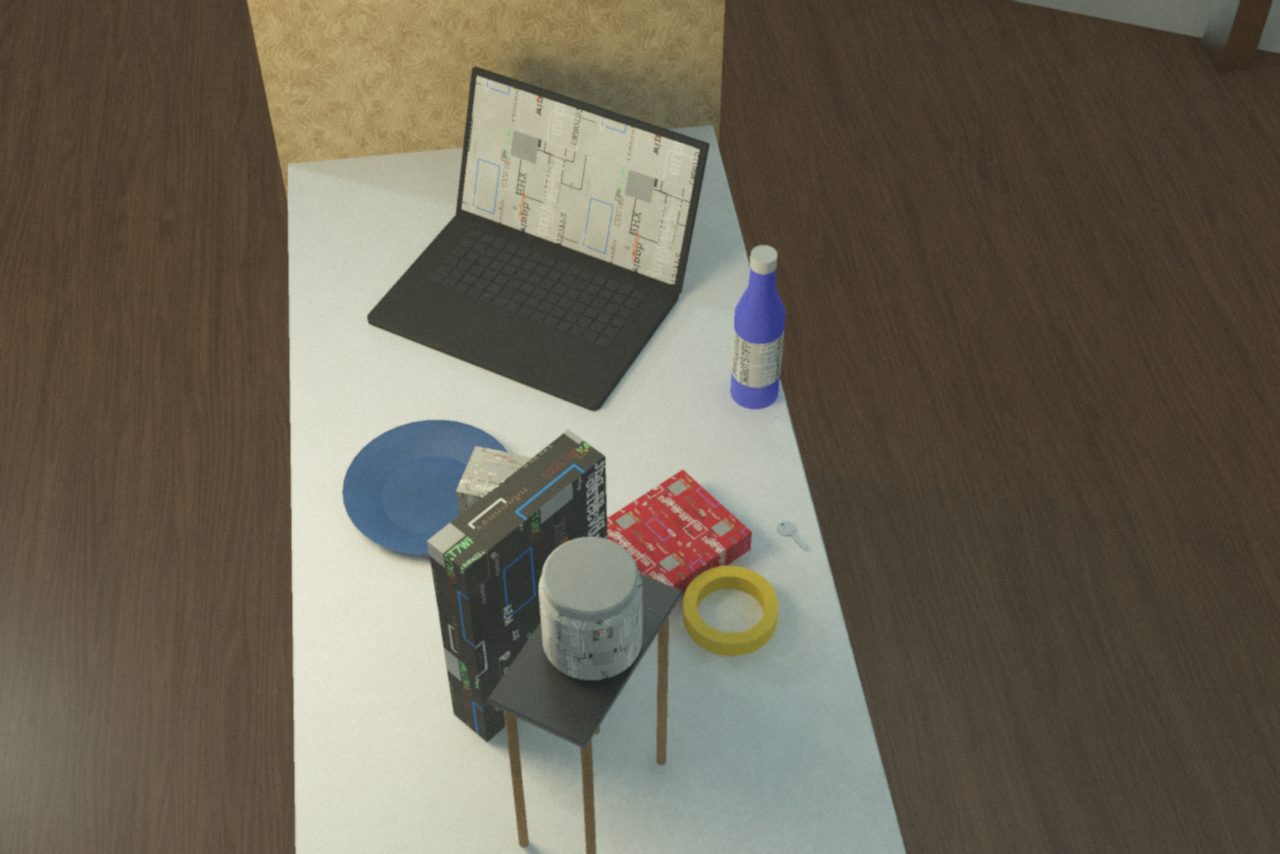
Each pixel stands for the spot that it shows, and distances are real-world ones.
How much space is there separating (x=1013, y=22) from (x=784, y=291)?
1037 mm

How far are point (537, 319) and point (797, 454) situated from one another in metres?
0.39

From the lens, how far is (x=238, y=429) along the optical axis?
123.17 inches

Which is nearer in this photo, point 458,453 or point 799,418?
point 458,453

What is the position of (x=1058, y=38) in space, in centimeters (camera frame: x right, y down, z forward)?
(93.6, -86.9, 389.5)

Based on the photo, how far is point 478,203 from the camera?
91.85 inches

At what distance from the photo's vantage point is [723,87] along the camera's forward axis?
12.403ft

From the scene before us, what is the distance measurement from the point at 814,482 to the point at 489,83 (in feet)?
3.56

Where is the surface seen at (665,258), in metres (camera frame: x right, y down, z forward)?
(0.033, -0.217, 2.240)

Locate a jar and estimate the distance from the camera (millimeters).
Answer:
(591,608), 1467 millimeters

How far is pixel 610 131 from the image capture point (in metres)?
2.20

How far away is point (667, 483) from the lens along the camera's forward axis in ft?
6.61

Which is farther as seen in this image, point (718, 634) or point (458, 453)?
point (458, 453)

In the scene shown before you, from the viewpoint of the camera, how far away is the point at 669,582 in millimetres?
1922

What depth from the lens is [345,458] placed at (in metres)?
2.08

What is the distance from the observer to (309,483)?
6.755ft

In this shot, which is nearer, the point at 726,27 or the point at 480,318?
the point at 480,318

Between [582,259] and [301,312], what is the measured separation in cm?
37.2
